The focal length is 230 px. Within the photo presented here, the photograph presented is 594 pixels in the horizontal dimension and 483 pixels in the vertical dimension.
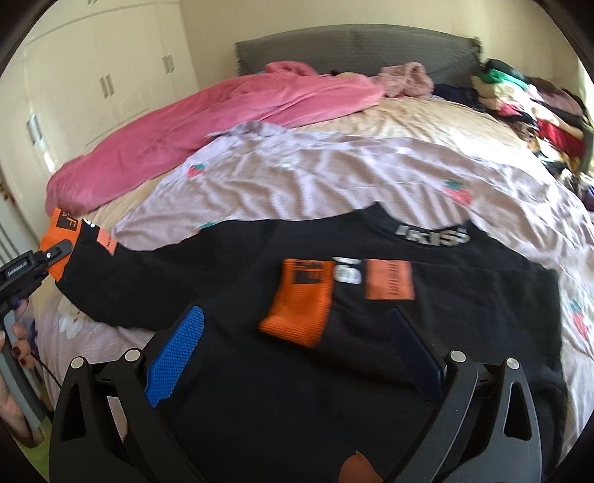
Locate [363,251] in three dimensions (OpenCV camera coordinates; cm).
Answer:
(7.1, 0.8, 23.2)

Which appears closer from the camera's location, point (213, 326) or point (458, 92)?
point (213, 326)

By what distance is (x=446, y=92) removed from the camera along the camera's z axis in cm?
107.7

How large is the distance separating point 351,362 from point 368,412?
0.042 meters

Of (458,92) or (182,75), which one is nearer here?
(458,92)

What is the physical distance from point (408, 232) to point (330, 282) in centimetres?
11.8

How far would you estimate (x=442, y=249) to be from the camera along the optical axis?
0.218 metres

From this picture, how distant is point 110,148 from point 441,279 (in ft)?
3.638

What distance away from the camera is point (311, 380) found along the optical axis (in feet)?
0.495

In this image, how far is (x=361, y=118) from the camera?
0.710 metres

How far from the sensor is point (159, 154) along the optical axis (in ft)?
2.042

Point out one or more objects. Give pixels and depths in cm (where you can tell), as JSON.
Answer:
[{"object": "pink blanket", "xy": [208, 119], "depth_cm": 64.5}, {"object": "grey headboard", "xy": [353, 48]}, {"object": "black sweatshirt", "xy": [260, 297], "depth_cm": 21.2}]

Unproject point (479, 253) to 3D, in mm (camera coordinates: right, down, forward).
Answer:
(215, 11, 201)

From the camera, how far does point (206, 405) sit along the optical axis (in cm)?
13.1

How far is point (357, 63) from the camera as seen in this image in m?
1.333

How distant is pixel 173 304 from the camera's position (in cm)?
21.1

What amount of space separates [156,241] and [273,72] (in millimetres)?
1157

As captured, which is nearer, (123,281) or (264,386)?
(264,386)
